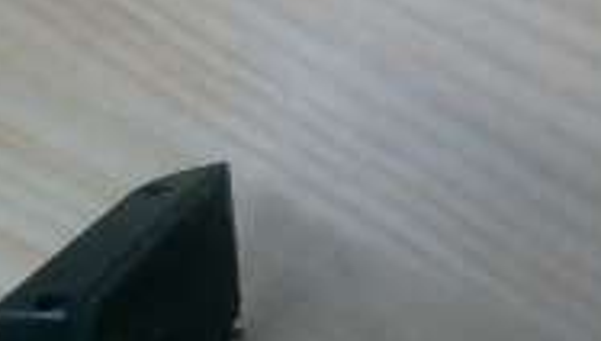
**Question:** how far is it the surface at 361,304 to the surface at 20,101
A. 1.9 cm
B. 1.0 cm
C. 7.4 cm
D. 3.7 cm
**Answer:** C.

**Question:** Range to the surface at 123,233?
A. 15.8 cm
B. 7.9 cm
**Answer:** B.

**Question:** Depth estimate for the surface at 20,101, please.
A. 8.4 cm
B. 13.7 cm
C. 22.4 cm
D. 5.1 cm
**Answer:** B.

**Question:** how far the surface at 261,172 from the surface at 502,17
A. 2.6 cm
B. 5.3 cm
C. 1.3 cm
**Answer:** B.

